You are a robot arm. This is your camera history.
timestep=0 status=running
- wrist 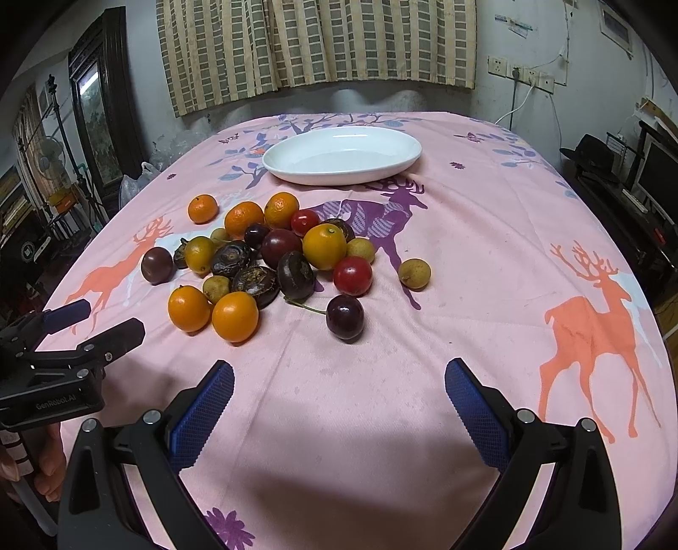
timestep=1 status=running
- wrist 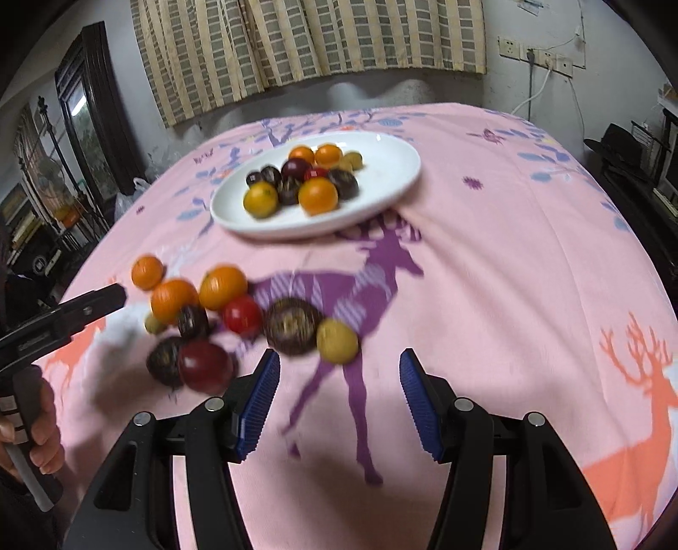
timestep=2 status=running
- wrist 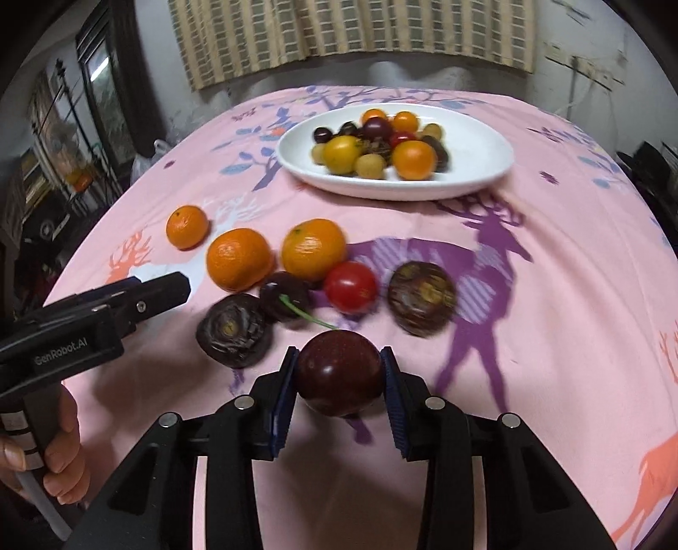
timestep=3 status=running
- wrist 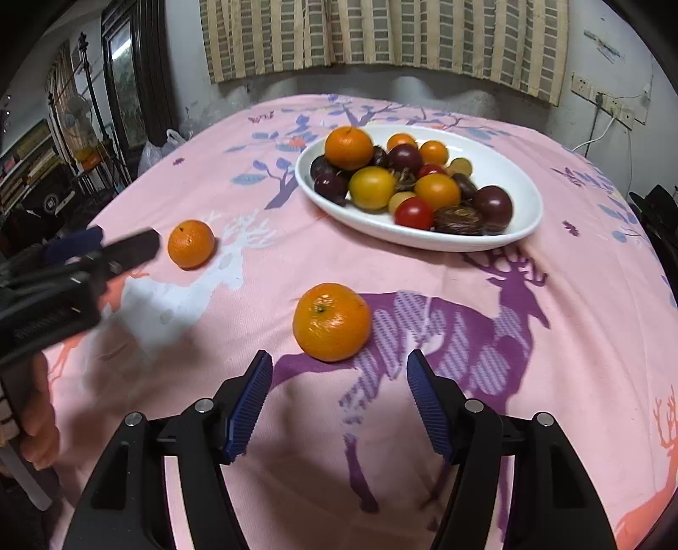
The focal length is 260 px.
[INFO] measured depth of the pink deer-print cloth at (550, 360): 0.129 meters
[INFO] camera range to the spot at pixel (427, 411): 0.088 meters
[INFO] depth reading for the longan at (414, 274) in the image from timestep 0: 0.200 meters
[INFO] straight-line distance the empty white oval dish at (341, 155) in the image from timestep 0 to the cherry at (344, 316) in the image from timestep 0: 0.353 meters
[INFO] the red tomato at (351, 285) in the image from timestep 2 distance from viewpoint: 0.136 meters
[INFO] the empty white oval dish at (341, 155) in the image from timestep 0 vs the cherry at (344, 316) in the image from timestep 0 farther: the empty white oval dish
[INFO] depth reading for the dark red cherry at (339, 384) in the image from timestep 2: 0.096 meters
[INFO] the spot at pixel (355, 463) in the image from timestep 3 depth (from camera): 0.109 meters
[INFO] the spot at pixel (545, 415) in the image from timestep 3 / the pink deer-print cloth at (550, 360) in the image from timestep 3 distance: 0.099 meters
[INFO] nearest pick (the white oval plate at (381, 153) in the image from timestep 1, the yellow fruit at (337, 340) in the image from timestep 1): the yellow fruit
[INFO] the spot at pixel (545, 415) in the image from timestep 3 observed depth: 0.061 meters
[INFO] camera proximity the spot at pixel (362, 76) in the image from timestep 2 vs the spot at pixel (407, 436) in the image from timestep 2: the spot at pixel (407, 436) in the image from timestep 2
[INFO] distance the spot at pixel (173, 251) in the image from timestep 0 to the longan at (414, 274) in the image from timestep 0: 0.289 meters
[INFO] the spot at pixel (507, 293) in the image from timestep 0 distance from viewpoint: 0.193 meters
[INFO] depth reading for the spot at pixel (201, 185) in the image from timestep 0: 0.403 meters
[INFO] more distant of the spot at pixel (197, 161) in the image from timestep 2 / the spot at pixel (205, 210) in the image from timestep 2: the spot at pixel (197, 161) in the image from timestep 2
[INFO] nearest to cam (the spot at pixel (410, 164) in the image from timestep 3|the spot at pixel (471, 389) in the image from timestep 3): the spot at pixel (471, 389) in the image from timestep 3
